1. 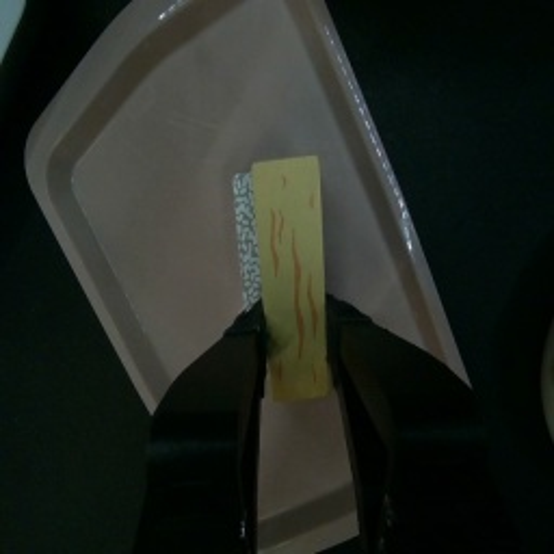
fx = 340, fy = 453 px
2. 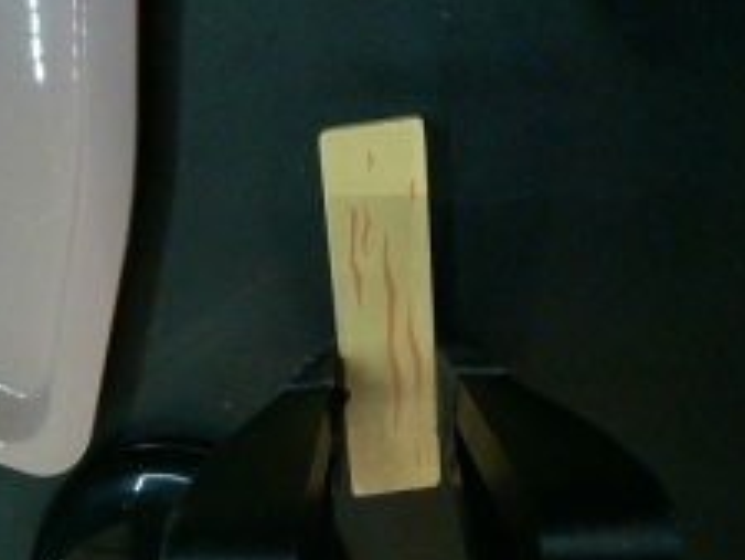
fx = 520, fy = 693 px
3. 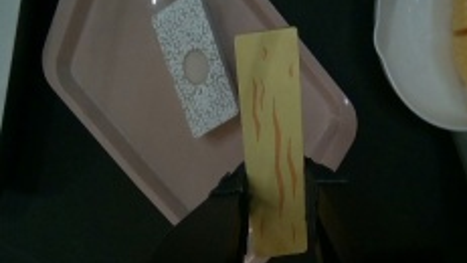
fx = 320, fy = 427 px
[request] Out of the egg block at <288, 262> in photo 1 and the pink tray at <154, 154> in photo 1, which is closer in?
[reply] the egg block
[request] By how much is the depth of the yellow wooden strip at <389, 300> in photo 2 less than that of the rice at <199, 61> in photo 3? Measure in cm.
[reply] 9.3 cm
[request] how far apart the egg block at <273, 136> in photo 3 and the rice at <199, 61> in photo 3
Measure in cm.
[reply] about 11.1 cm
